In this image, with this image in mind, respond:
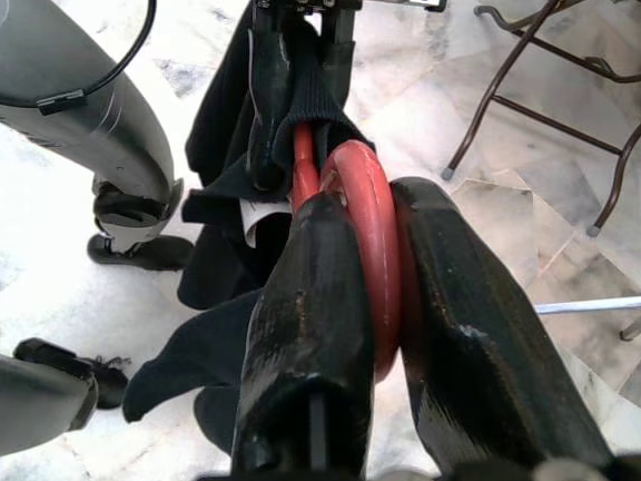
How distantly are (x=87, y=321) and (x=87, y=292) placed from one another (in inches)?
1.96

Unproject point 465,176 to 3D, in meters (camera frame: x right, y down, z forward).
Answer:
(0.348, -0.154, 1.061)

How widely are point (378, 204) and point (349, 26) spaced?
0.13 meters

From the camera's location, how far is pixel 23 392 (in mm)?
360

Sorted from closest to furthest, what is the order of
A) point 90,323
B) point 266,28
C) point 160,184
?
point 266,28, point 160,184, point 90,323

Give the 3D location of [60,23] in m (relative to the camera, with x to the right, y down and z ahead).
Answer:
(-0.171, -0.142, 0.291)

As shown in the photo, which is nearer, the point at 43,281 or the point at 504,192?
the point at 43,281

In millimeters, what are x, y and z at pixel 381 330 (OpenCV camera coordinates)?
(9, 14, 69)

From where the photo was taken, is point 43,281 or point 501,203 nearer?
point 43,281

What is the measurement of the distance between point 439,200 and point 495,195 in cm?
107.5

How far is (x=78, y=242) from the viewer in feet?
2.64

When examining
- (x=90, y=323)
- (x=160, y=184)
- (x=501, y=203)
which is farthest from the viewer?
(x=501, y=203)

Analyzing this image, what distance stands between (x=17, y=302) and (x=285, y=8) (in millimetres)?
791

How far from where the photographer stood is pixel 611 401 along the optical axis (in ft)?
3.30

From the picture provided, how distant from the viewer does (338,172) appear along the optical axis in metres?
0.09

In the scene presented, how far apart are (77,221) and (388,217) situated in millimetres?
867

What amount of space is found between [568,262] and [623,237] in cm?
21.2

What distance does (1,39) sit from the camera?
0.860 feet

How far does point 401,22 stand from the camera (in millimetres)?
1153

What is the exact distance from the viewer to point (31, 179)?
32.15 inches

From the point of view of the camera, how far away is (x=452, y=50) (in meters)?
1.17

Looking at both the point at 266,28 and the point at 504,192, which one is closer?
the point at 266,28

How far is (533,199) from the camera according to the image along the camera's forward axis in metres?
1.09
